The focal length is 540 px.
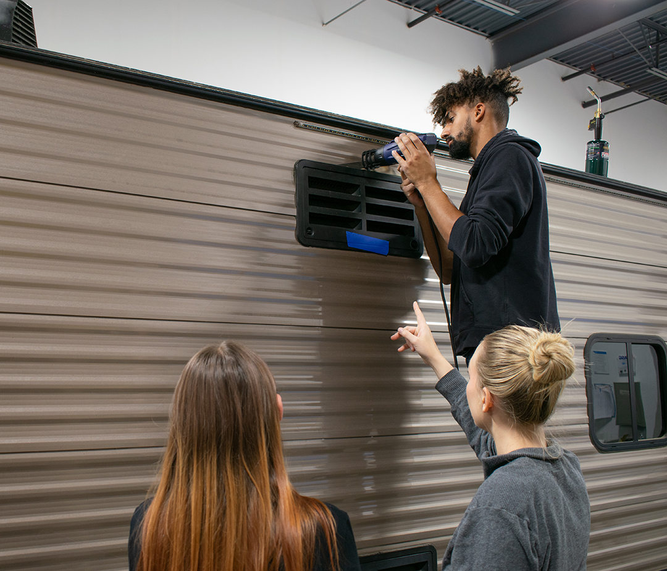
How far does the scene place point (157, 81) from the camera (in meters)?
1.85

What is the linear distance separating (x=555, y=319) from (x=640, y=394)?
1638 mm

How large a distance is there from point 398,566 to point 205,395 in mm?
1346

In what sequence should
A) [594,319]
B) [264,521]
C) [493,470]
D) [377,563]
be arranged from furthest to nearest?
[594,319]
[377,563]
[493,470]
[264,521]

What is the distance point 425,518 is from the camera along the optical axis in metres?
2.19

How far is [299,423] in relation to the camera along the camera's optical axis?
1968 millimetres

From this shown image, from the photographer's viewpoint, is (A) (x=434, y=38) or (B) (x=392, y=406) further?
(A) (x=434, y=38)

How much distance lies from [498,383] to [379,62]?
12.8ft

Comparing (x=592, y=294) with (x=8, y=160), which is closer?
(x=8, y=160)

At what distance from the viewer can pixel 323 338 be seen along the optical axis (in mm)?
2064

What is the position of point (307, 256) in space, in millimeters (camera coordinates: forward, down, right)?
(2084, -112, -101)

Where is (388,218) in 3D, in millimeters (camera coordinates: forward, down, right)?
(2311, -289, 237)

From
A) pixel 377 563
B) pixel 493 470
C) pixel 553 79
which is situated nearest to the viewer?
pixel 493 470

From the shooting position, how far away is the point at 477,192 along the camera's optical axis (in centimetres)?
187

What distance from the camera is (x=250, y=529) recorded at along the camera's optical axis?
3.68ft

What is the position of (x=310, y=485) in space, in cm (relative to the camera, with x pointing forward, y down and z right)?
(195, 72, -8)

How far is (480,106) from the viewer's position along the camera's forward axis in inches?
85.8

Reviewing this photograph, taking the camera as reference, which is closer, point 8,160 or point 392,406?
point 8,160

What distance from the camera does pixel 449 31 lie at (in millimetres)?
5062

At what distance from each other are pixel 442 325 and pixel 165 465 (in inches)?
57.8

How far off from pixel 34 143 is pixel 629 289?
9.96 ft

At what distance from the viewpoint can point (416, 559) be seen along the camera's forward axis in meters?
2.11

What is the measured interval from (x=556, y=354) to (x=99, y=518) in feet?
4.62
